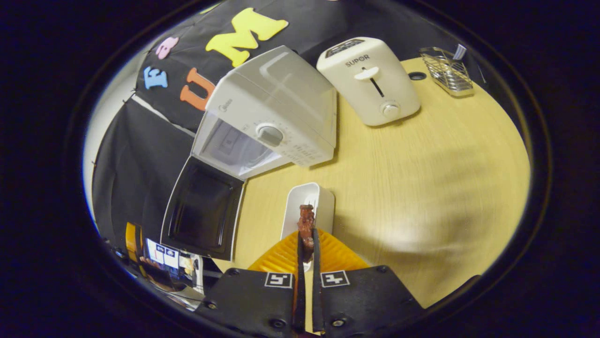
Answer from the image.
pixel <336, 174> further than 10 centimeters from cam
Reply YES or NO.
YES
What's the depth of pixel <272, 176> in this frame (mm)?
Approximately 420 millimeters.
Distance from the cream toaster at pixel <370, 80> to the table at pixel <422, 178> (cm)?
Estimated: 16.7 centimeters.
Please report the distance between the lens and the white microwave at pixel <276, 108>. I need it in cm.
The white microwave at pixel <276, 108> sits about 17.9 centimeters away.
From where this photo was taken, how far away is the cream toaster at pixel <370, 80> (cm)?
15.3 centimeters from the camera.
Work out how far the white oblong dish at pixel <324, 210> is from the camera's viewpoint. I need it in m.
I'd estimate 0.198 meters.
